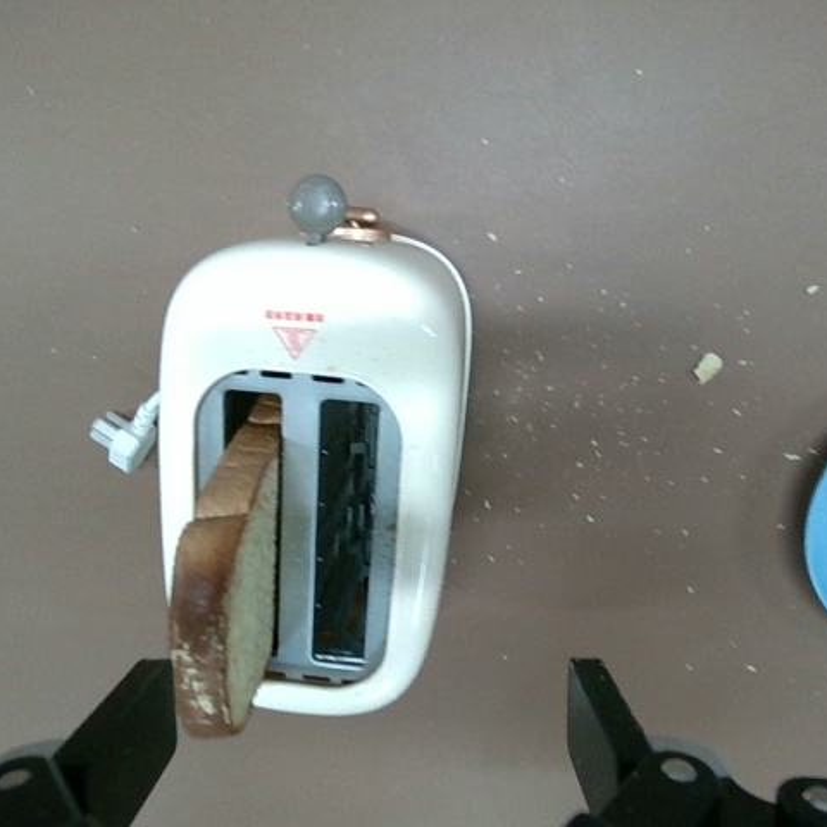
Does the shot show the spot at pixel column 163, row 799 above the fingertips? no
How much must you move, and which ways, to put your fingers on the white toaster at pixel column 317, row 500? 1.3in to the left, then 0.6in up, then 5.1in forward
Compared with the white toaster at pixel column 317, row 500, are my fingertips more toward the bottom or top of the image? bottom
